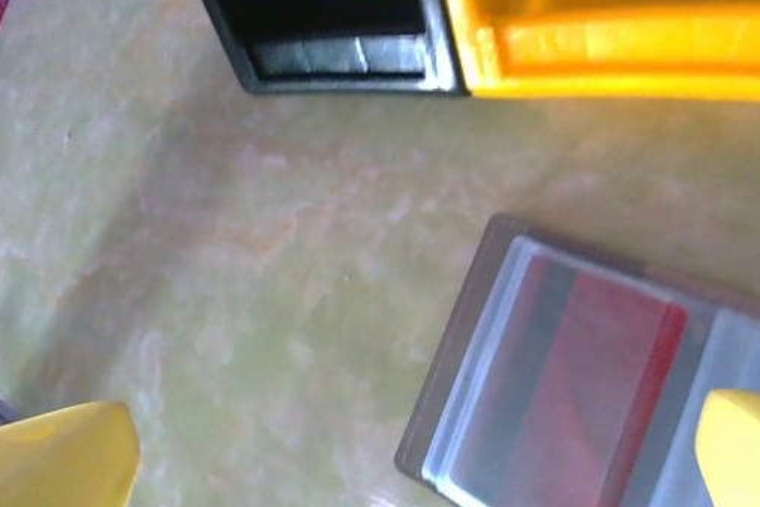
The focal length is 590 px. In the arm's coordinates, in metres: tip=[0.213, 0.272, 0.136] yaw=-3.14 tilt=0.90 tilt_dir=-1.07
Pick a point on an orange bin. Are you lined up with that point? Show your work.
Orange bin: at (642, 32)
Spot straight below the gripper: (603, 407)
Offset right in the picture ≈ 0.034 m
Offset up in the picture ≈ 0.106 m
Picture right, in the arm's axes = (cos(yaw), sin(yaw)) = (cos(-3.14), sin(-3.14)) = (-1.000, -0.002)
Picture up, in the arm's axes = (-sin(yaw), cos(yaw)) = (0.002, -1.000)
Move = offset right × picture right + offset up × picture up = 0.034 × (-1.000, -0.002) + 0.106 × (0.002, -1.000) = (-0.034, -0.106) m
Target = tip + move = (0.213, 0.272) + (-0.034, -0.106) = (0.179, 0.166) m
Distance to move = √((-0.034)² + (-0.106)²) = 0.111 m
Lined up (within 0.02 m)? 0.111 ≥ 0.02, so no
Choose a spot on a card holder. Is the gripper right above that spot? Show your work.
Card holder: at (565, 414)
Spot straight below the gripper: (603, 407)
Offset right in the picture ≈ -0.012 m
Offset up in the picture ≈ -0.002 m
Picture right, in the arm's axes = (cos(yaw), sin(yaw)) = (cos(-3.14), sin(-3.14)) = (-1.000, -0.002)
Picture up, in the arm's axes = (-sin(yaw), cos(yaw)) = (0.002, -1.000)
Move = offset right × picture right + offset up × picture up = -0.012 × (-1.000, -0.002) + (-0.002) × (0.002, -1.000) = (0.012, 0.002) m
Target = tip + move = (0.213, 0.272) + (0.012, 0.002) = (0.225, 0.274) m
Distance to move = √(0.012² + 0.002²) = 0.012 m
Lined up (within 0.02 m)? 0.012 < 0.02, so yes
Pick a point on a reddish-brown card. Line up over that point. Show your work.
Reddish-brown card: at (588, 384)
Spot straight below the gripper: (603, 407)
Offset right in the picture ≈ -0.004 m
Offset up in the picture ≈ 0.007 m
Picture right, in the arm's axes = (cos(yaw), sin(yaw)) = (cos(-3.14), sin(-3.14)) = (-1.000, -0.002)
Picture up, in the arm's axes = (-sin(yaw), cos(yaw)) = (0.002, -1.000)
Move = offset right × picture right + offset up × picture up = -0.004 × (-1.000, -0.002) + 0.007 × (0.002, -1.000) = (0.004, -0.007) m
Target = tip + move = (0.213, 0.272) + (0.004, -0.007) = (0.217, 0.265) m
Distance to move = √(0.004² + (-0.007)²) = 0.008 m
Lined up before moving (within 0.02 m)? 0.008 < 0.02, so yes
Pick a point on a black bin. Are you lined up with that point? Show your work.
Black bin: at (326, 0)
Spot straight below the gripper: (603, 407)
Offset right in the picture ≈ -0.115 m
Offset up in the picture ≈ 0.199 m
Picture right, in the arm's axes = (cos(yaw), sin(yaw)) = (cos(-3.14), sin(-3.14)) = (-1.000, -0.002)
Picture up, in the arm's axes = (-sin(yaw), cos(yaw)) = (0.002, -1.000)
Move = offset right × picture right + offset up × picture up = -0.115 × (-1.000, -0.002) + 0.199 × (0.002, -1.000) = (0.115, -0.199) m
Target = tip + move = (0.213, 0.272) + (0.115, -0.199) = (0.328, 0.073) m
Distance to move = √(0.115² + (-0.199)²) = 0.230 m
Lined up (within 0.02 m)? 0.230 ≥ 0.02, so no
